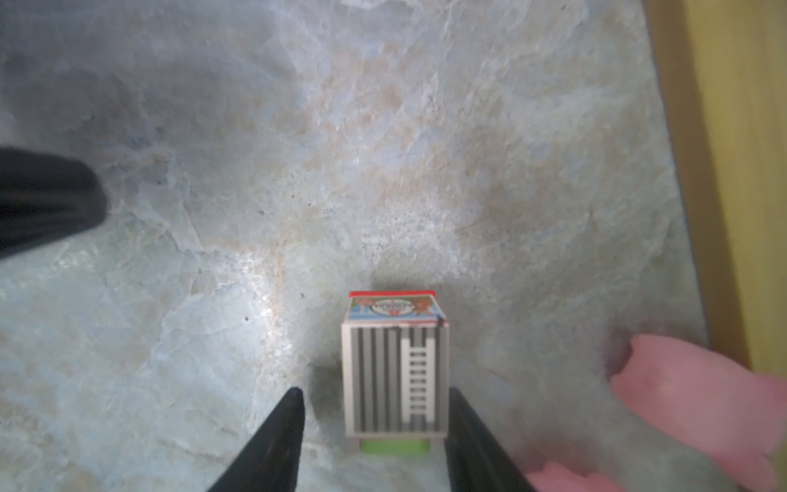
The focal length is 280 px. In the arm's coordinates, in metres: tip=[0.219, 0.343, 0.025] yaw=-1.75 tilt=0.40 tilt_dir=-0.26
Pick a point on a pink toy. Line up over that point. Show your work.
Pink toy: pixel (665, 374)
Where the gripper would land: (368, 383)
Gap right in the picture ≈ 0.093 m
Gap up in the picture ≈ 0.013 m
Picture right, in the arm's axes = (cos(yaw), sin(yaw)) = (cos(-1.75), sin(-1.75)) = (-0.178, -0.984)
Picture up, in the arm's axes = (-sin(yaw), cos(yaw)) = (0.984, -0.178)
Move = gap right · picture right + gap up · picture up = 0.093 · (-0.178, -0.984) + 0.013 · (0.984, -0.178) = (-0.004, -0.094) m
Goal = tip + move = (0.219, 0.343) + (-0.004, -0.094) = (0.215, 0.249) m
Length of the move = √((-0.004)² + (-0.094)²) = 0.094 m
Lined up to begin with (within 0.02 m)? 0.094 ≥ 0.02, so no
